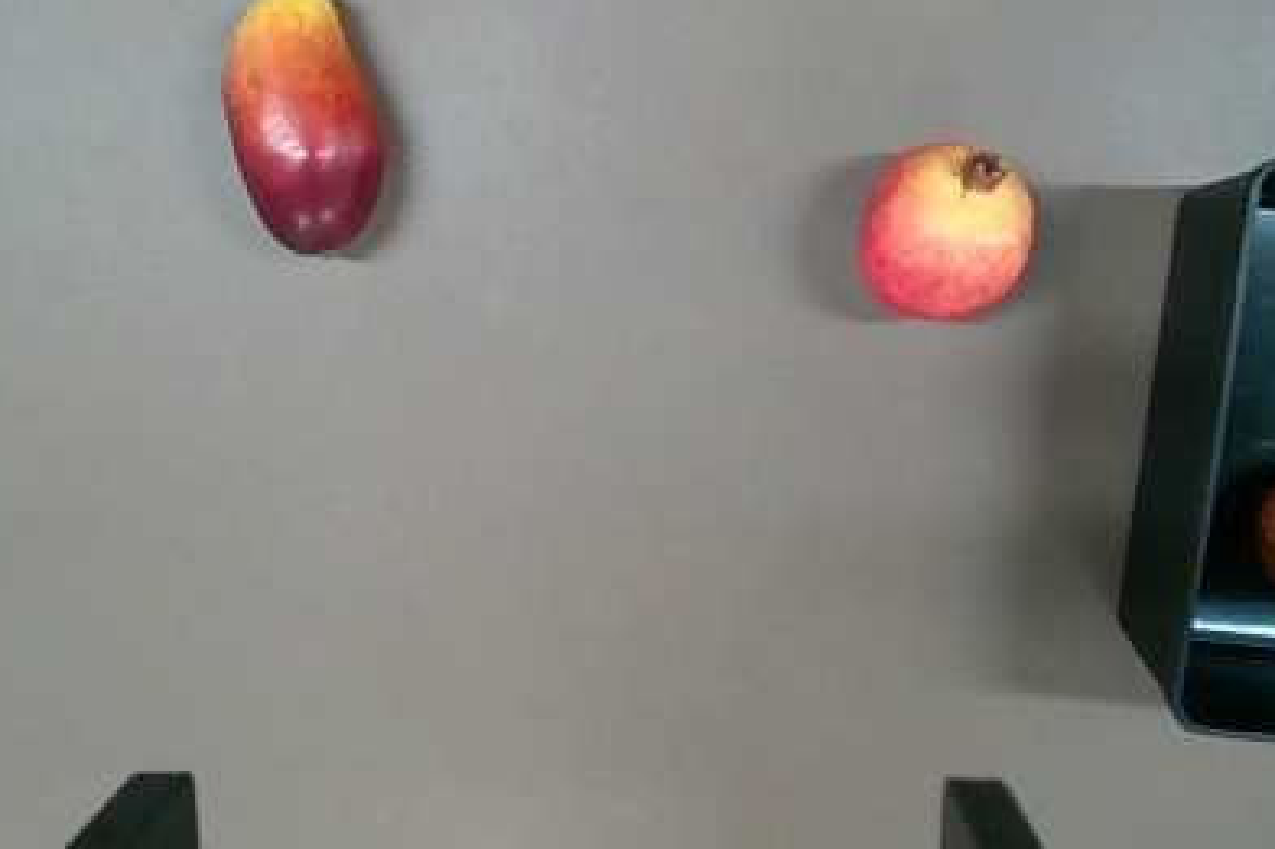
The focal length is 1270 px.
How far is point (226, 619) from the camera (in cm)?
65.0
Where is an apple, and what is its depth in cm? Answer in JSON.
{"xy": [944, 248], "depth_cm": 53.8}
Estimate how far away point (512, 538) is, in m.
0.64
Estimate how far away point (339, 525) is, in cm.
64.1
